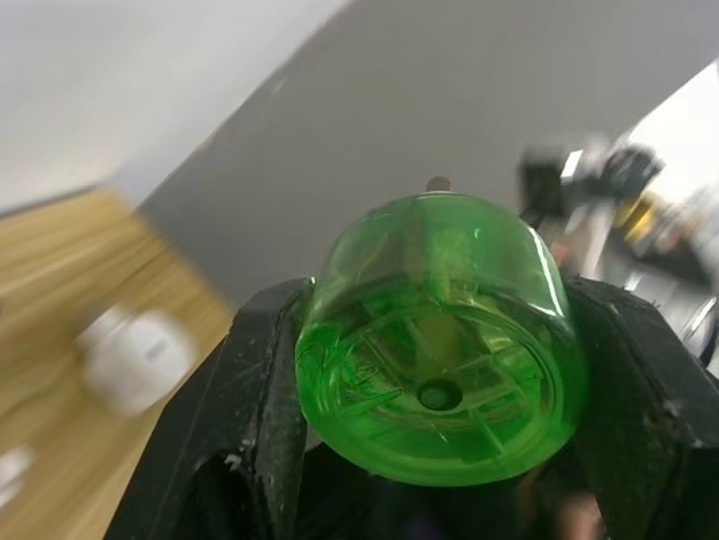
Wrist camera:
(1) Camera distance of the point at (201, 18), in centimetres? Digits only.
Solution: 40.1
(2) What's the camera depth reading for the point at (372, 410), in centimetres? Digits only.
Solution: 9.1
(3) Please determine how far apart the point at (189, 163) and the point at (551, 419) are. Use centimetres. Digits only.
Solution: 75.0
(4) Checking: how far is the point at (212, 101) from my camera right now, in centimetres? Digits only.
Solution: 62.1
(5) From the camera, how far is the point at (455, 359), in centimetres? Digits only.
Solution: 8.2
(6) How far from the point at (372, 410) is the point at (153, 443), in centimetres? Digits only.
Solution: 3.8
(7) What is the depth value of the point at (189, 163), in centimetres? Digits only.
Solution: 76.0
